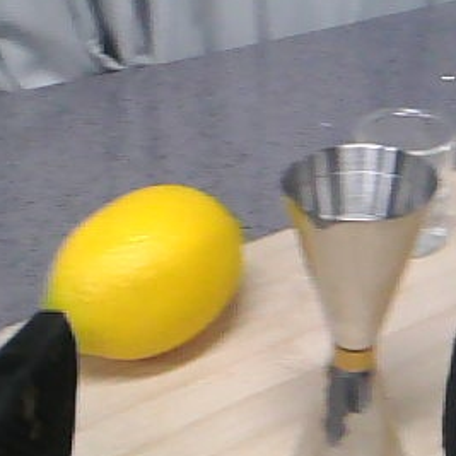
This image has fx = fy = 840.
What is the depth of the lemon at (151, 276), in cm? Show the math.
Physical size: about 6.4 cm
Opposite edges: (100, 210), (196, 335)
Size in the image = sqrt((196 - 100)^2 + (335 - 210)^2) = 158 px
Distance = focal length * physical size / size in the image = 840 * 6.4 / 158 = 34.0 cm
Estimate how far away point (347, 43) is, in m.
0.761
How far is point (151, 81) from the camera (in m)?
0.698
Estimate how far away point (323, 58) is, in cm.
72.8
